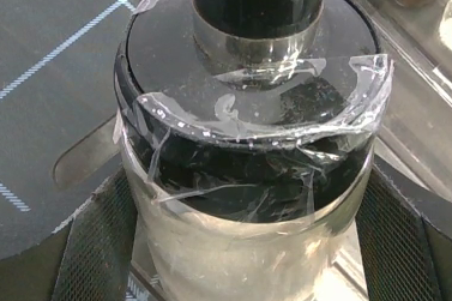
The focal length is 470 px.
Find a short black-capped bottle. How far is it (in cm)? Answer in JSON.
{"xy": [252, 73], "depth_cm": 9.4}
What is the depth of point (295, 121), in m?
0.09
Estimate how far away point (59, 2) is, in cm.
24.0
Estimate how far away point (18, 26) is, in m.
0.23
